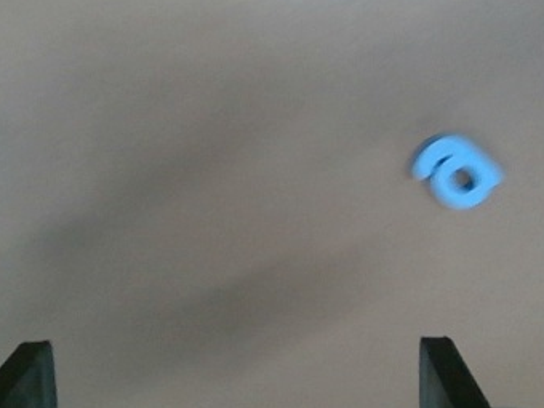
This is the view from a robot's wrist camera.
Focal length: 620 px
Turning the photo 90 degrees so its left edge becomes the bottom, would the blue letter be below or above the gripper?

Above

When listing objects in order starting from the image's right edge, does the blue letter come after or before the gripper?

Before

